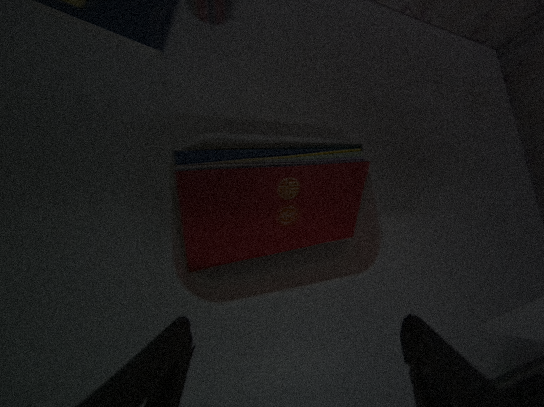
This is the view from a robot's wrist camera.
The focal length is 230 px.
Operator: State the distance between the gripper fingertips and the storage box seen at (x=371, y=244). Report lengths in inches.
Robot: 9.2 in
